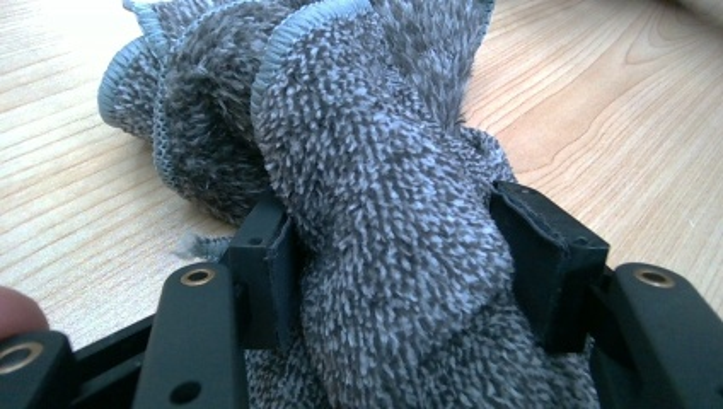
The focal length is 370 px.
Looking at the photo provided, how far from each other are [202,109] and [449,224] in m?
0.062

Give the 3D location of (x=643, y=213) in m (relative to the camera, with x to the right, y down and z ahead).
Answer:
(0.110, 0.004, 0.141)

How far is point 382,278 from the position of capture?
0.220 ft

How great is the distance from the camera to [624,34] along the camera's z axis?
8.07 inches

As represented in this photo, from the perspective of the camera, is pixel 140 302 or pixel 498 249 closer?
pixel 498 249

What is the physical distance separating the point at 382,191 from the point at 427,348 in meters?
0.029

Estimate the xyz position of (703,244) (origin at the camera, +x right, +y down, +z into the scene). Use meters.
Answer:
(0.130, 0.016, 0.139)

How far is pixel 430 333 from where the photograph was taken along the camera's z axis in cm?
6.4

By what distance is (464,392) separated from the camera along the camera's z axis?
63 millimetres

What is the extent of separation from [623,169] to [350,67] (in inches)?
5.28

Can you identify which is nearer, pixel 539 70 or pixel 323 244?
pixel 323 244

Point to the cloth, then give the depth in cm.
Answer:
(384,171), 7.1 cm

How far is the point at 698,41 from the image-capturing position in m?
0.215

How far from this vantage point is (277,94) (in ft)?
0.245

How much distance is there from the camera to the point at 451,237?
0.069m

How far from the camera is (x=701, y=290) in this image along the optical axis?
0.420 ft

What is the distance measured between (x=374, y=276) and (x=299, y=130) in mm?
32
